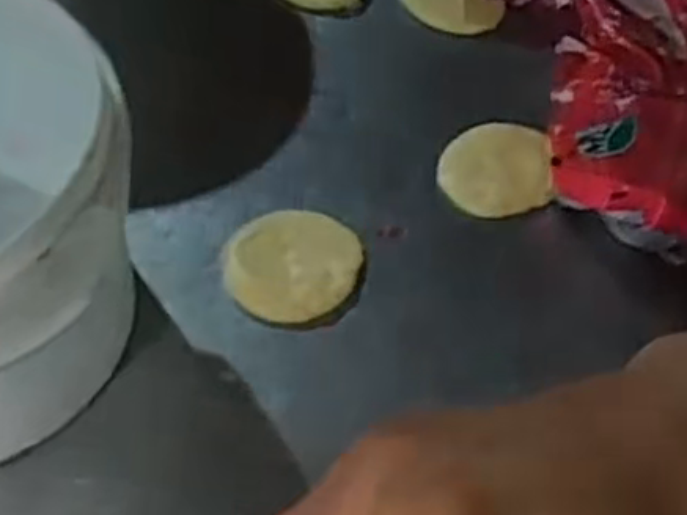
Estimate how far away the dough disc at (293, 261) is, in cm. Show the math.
Endpoints: (220, 266), (365, 266)
Physical size ≈ 8.7 cm
Apparent size = 365 - 220 = 145 px
Focal length ≈ 990 px
Distance from the camera = focal length × physical size / apparent size = 990 × 8.7 / 145 = 59.4 cm
